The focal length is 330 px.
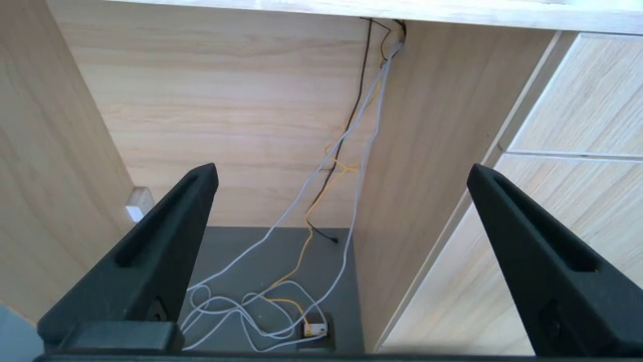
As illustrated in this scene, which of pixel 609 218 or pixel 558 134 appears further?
pixel 609 218

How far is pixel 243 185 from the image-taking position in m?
1.08

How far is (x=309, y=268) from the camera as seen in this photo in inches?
44.36

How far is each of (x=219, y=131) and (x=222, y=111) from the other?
2.65 inches

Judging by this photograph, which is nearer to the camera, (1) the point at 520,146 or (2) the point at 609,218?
(1) the point at 520,146

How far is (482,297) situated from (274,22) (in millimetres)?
680

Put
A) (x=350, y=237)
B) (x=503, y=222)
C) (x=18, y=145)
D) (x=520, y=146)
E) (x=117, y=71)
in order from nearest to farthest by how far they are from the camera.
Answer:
(x=503, y=222), (x=520, y=146), (x=18, y=145), (x=117, y=71), (x=350, y=237)

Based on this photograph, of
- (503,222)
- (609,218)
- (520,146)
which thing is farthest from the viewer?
(609,218)

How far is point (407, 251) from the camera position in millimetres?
656

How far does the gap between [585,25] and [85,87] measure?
3.121 feet

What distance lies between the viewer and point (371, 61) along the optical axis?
78.0 cm

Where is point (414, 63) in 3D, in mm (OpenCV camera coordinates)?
(173, -239, 647)

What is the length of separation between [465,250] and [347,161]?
55.0 centimetres

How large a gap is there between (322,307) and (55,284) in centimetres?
67.0

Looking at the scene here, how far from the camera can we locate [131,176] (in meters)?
1.03

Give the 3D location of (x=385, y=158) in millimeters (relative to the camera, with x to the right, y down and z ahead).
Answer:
(149, -76, 821)

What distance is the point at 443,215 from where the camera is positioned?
0.50 meters

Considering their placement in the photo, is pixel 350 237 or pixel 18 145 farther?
pixel 350 237

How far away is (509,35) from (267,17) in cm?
52.7

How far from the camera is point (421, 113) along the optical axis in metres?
0.60

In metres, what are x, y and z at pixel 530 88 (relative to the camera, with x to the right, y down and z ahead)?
(0.196, -0.096, 0.324)

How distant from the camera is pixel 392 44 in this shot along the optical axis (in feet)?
2.42

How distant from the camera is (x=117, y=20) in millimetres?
719
